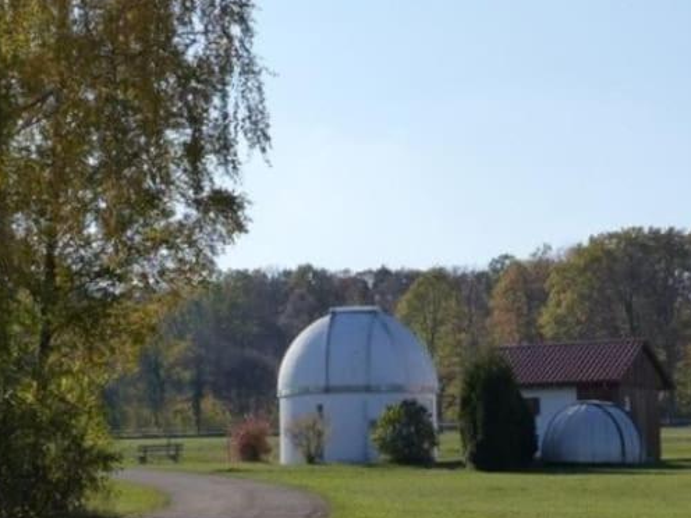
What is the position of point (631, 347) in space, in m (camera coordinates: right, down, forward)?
(12.43, 3.84, 74.93)

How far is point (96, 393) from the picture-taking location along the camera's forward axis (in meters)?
32.0

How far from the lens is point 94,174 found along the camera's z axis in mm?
22224

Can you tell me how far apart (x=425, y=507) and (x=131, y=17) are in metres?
17.6

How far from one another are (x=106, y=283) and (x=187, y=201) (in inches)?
192

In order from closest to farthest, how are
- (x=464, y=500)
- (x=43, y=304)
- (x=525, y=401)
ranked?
(x=43, y=304), (x=464, y=500), (x=525, y=401)

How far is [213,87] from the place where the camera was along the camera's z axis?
79.8ft

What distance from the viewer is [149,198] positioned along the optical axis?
2341cm

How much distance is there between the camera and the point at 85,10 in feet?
72.2

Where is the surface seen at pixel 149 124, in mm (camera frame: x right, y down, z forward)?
(-2521, -1732, 22229)

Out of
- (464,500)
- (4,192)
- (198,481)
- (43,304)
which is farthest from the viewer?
(198,481)

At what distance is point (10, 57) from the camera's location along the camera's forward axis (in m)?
20.4

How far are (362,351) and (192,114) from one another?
53070 millimetres

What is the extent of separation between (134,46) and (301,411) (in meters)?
55.3

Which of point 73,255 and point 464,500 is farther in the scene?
point 464,500

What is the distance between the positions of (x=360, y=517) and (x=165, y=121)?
11981 mm

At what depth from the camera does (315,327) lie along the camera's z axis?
79293mm

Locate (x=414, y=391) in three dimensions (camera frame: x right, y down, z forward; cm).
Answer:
(307, 592, 7693)

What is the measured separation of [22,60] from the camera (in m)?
20.9

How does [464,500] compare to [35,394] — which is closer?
[35,394]

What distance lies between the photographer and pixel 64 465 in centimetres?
3058

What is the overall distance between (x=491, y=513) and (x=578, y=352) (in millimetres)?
41278

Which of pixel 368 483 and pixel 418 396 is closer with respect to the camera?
pixel 368 483
